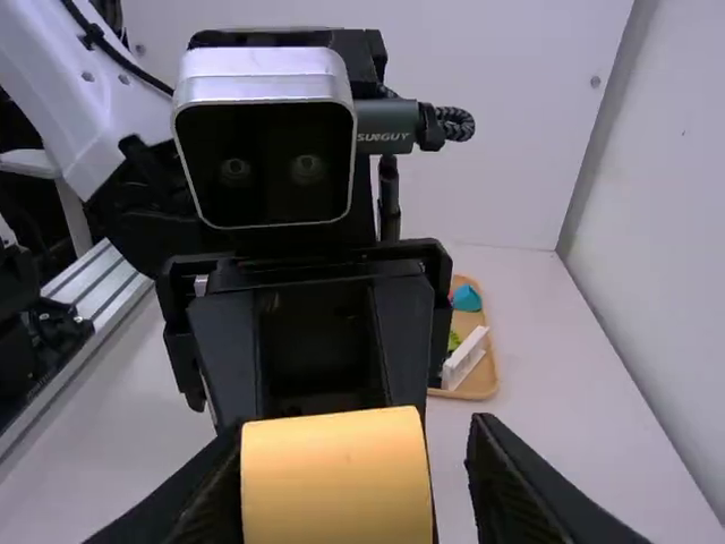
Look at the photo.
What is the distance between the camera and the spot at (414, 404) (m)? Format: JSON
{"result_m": 0.113}

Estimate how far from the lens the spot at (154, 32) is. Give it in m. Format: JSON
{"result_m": 0.704}

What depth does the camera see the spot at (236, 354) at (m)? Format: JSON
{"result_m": 0.119}

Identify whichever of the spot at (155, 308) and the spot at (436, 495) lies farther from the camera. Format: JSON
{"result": "spot at (155, 308)"}

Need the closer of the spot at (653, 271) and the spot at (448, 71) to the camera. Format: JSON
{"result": "spot at (653, 271)"}

